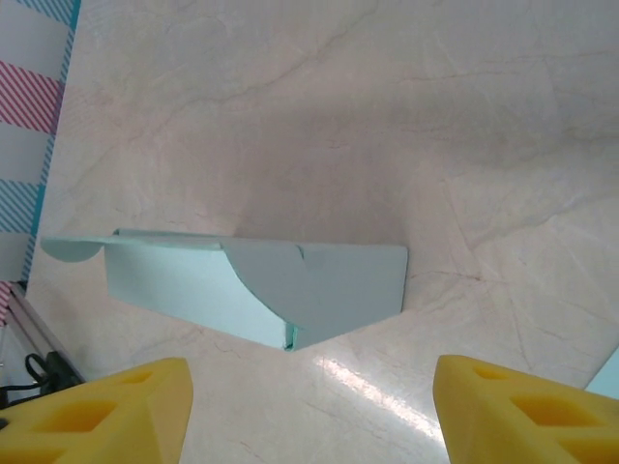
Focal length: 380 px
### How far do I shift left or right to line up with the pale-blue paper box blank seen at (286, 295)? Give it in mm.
left by 8

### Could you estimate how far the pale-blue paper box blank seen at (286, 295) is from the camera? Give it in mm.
139

